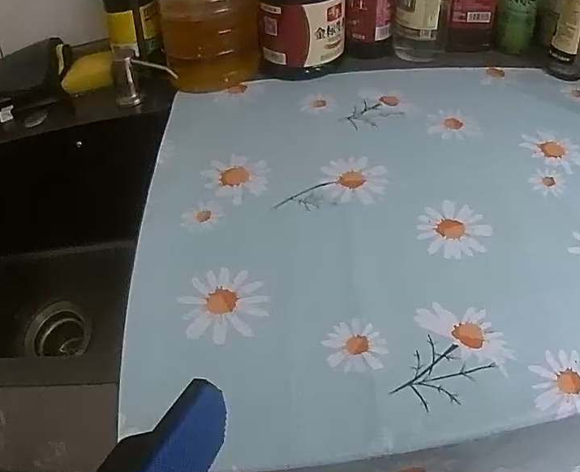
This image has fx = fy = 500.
In terms of distance to the camera, between point (180, 155) and point (141, 423) the larger belongs to point (180, 155).
The direct distance between point (141, 423) and point (406, 424) works out to 0.170m.
The distance between the lens and point (406, 424) is 0.283m.
The estimated depth of point (336, 331) from the camera is 0.334m.
The distance from the camera to point (6, 272) is 0.674m.
Between point (292, 124) and point (131, 421), the lens is nearest to point (131, 421).
